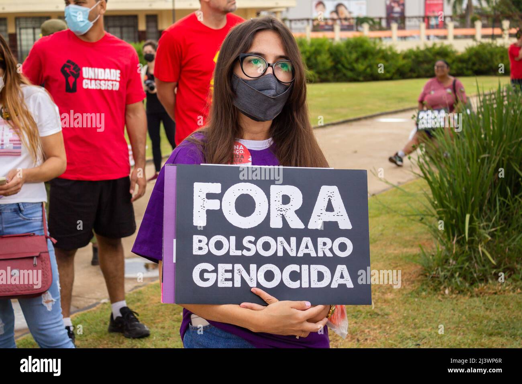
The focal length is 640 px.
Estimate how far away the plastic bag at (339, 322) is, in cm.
227.9
